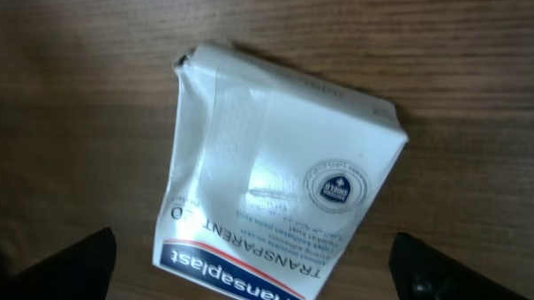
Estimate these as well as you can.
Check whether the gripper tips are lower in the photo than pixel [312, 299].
No.
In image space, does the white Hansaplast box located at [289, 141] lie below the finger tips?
No.
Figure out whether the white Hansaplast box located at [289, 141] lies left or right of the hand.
Right.
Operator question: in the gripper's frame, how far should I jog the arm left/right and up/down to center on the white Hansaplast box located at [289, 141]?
Right: 1.3 centimetres; up: 2.9 centimetres.
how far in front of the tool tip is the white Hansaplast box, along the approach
1.8 centimetres.
